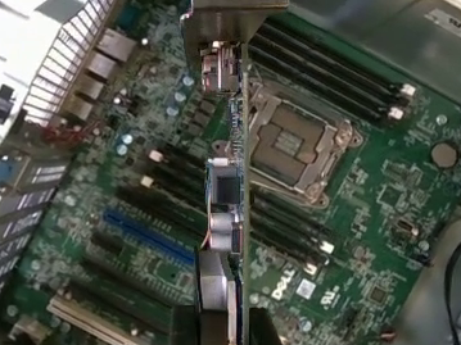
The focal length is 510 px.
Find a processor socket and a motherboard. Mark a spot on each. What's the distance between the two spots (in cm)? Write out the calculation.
Processor socket: at (299, 139), depth ≈ 39.6 cm
Motherboard: at (365, 158), depth ≈ 39.8 cm
Gap in the image plane ≈ 5.4 cm
Depth gap = 39.8 - 39.6 = 0.2 cm
Straight-line distance = √(gap in the image plane² + depth gap²) = √(5.4² + 0.2²) = 5.4 cm
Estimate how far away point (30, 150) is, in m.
0.30
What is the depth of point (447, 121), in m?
0.40
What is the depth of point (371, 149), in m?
0.40
